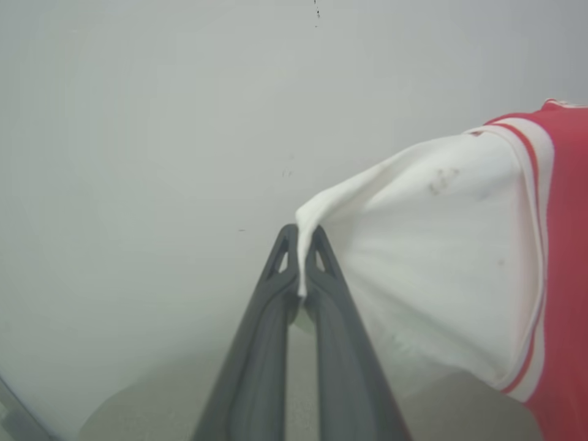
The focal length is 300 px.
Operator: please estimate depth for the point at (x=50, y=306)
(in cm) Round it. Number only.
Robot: 60
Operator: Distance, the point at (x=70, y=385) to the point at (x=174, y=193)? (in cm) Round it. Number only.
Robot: 52
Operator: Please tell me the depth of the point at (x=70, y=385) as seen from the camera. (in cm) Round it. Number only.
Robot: 67
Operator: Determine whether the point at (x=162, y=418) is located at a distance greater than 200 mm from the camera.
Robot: yes
